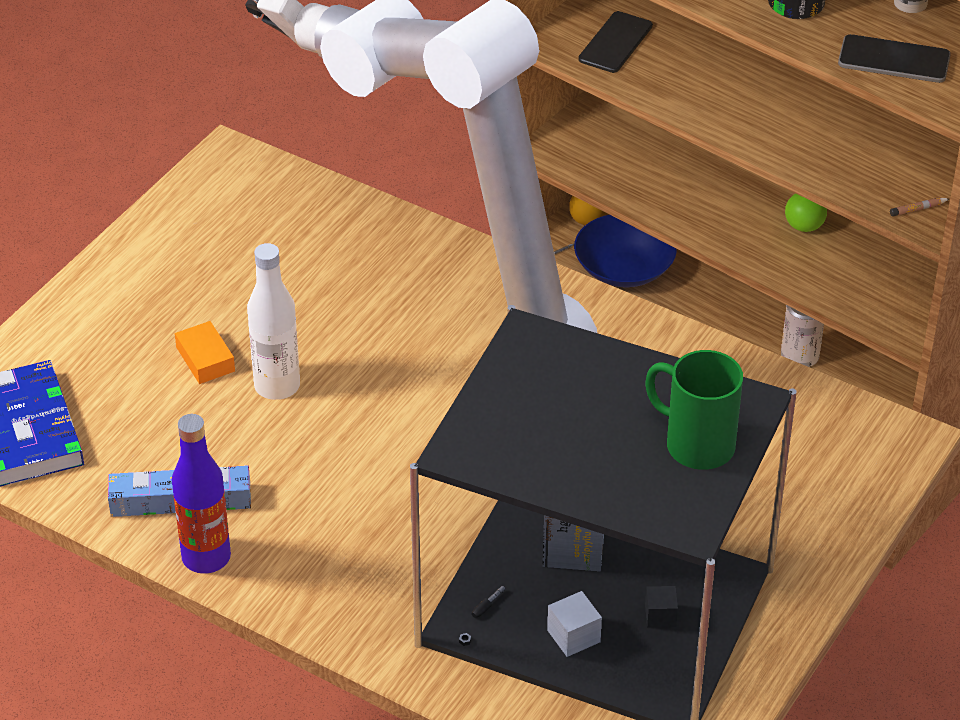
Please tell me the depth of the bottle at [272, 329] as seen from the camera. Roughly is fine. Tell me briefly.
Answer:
Approximately 3.1 m.
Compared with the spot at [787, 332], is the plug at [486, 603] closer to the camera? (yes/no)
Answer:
yes
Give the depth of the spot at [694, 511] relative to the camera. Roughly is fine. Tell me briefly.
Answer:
The camera is 2.6 m from the spot at [694, 511].
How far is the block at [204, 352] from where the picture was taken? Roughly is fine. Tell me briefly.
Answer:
Roughly 3.2 m from the viewpoint.
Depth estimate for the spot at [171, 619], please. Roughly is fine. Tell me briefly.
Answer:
It's 4.1 m away.
